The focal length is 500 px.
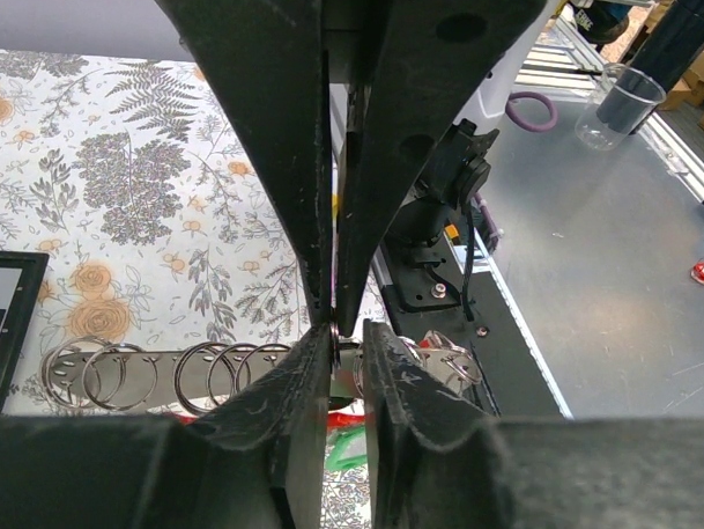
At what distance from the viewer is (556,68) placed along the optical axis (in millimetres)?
848

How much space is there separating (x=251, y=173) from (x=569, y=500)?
0.52m

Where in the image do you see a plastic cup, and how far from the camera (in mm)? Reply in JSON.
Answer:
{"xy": [613, 103], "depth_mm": 692}

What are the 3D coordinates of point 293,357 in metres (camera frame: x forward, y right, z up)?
(0.110, -0.013, -0.020)

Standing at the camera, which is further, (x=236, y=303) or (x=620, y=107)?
(x=620, y=107)

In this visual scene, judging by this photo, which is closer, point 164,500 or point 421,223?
point 164,500

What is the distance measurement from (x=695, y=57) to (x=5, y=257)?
82.4 centimetres

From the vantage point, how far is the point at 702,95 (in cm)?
286.1

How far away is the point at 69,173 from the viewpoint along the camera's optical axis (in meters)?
0.47

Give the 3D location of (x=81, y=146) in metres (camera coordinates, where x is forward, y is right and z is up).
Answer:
(0.489, -0.267, 0.116)

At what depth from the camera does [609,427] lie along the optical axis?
33 millimetres

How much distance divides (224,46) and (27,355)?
362 millimetres

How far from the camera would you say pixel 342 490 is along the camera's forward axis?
34.2 cm

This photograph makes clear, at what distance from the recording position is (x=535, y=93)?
0.76 meters

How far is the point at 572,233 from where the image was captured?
0.57m

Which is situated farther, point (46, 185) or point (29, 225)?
point (46, 185)

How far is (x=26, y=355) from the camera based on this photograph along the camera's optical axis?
350 millimetres

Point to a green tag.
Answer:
[353, 453]

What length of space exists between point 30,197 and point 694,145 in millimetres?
3045
